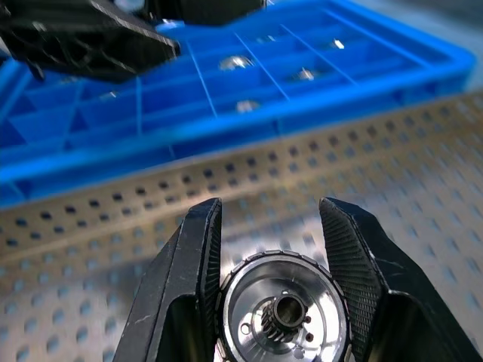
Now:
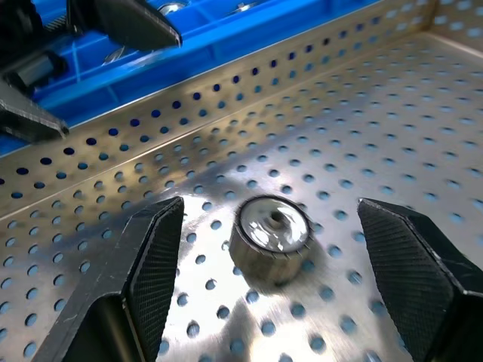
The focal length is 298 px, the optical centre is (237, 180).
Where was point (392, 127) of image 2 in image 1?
[455, 231]
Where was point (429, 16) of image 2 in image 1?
out of view
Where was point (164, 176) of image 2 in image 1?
hidden
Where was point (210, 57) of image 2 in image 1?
[273, 128]
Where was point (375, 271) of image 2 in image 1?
on the gripper
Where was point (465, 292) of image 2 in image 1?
on the gripper
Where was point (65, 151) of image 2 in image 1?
[116, 195]
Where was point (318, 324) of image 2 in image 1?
out of view
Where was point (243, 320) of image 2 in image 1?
out of view
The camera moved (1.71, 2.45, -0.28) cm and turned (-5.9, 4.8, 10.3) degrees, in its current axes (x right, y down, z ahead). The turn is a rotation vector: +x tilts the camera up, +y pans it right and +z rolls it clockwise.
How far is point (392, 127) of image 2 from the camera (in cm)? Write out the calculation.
Match in image 1: (455, 231)
Lens distortion: small
Corrected for the turn = (455, 231) rotated by (5.9, -4.8, -10.3) degrees = (420, 163)
Disparity in y = 163 − 127 = 36 px
Pixels from centre = 163 − 180 = -17 px
Depth = (focal length × move down − pixels from centre × move ahead) / disparity = (298 × 2.45 − (-17) × (-0.28)) / 36 = (730.1 − 4.76) / 36 = 725.34 / 36 = 20.1 cm
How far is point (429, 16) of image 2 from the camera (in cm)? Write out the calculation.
Match in image 1: out of view, so can't triangulate
Estimated depth ≈ 24.6 cm
